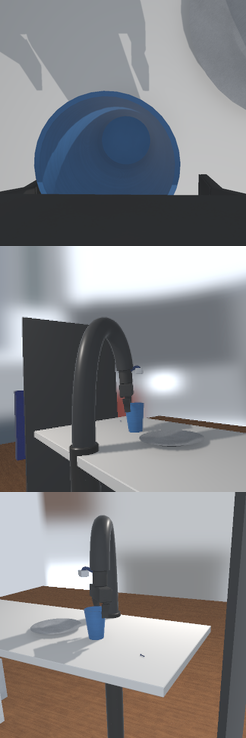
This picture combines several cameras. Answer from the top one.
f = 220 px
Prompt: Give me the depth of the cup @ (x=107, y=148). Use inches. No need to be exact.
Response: 9 in

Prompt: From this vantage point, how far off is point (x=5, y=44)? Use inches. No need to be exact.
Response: 10 in

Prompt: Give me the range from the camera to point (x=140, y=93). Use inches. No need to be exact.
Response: 9 in

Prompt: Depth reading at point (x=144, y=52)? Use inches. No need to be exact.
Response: 9 in

